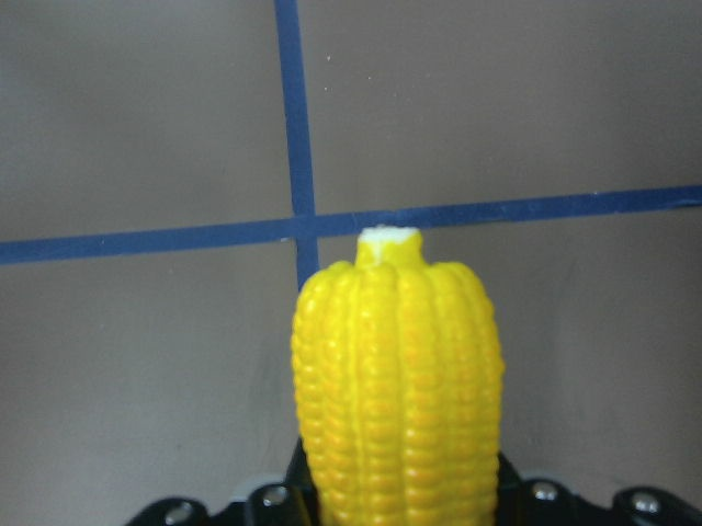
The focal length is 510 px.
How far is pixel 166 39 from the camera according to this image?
222 millimetres

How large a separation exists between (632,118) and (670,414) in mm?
130

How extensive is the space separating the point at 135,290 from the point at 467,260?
0.476 ft

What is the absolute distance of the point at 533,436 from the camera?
22.1 cm

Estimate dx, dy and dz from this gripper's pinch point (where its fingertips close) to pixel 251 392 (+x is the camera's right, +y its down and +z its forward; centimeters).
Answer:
(-5.6, -0.2, 6.0)

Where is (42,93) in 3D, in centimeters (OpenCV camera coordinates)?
(-13.6, -7.5, 22.2)

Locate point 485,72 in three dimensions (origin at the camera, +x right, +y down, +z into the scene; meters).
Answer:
(0.058, -0.084, 0.222)

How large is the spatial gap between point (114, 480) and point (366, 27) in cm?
22.5

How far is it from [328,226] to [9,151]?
0.143 m

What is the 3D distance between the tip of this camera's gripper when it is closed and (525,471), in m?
0.093

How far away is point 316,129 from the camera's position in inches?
8.72

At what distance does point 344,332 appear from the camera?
116 mm

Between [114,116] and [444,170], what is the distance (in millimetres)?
146

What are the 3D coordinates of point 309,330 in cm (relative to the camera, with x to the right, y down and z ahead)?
(-1.0, 1.6, 12.2)

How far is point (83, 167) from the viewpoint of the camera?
22.1 cm

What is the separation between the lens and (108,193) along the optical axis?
22.1cm

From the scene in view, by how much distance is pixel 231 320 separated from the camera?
221 millimetres

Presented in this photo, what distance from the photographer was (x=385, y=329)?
4.50 inches

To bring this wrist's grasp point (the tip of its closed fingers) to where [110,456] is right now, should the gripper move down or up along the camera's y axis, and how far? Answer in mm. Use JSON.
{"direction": "down", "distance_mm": 25}

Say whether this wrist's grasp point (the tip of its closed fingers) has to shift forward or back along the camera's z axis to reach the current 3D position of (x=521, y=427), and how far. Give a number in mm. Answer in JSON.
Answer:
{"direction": "forward", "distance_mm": 61}

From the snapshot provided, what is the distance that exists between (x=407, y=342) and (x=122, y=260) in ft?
0.515

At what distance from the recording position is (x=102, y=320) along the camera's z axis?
221 mm
